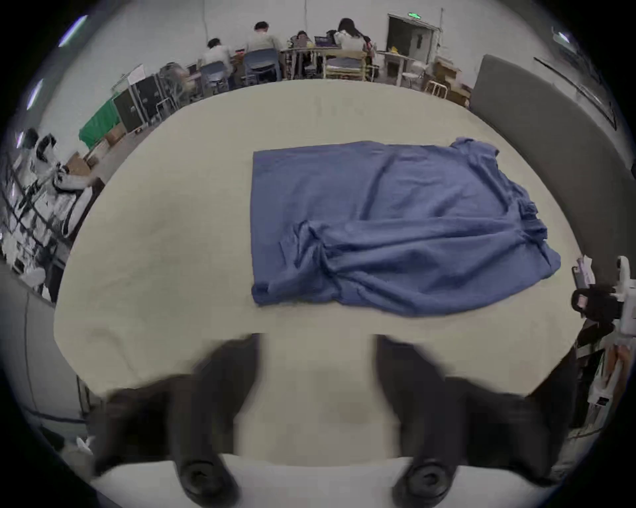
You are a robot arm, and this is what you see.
Measure the straight-line distance from the spot at (366,358) to the spot at (429,218). [m] Format: JSON
Answer: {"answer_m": 0.207}
From the camera, how far is the spot at (210,196)? [m] Format: JSON
Answer: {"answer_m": 0.284}
Say which is more distant from the camera: the spot at (445,193) or the spot at (153,281). Format: JSON
Answer: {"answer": "spot at (445,193)"}
What's the range from the camera to the spot at (366,358)? [m] Format: JSON
Answer: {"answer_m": 0.168}
What's the distance between the spot at (445,193) and the spot at (364,393)? [m] Format: JSON
Answer: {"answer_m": 0.334}
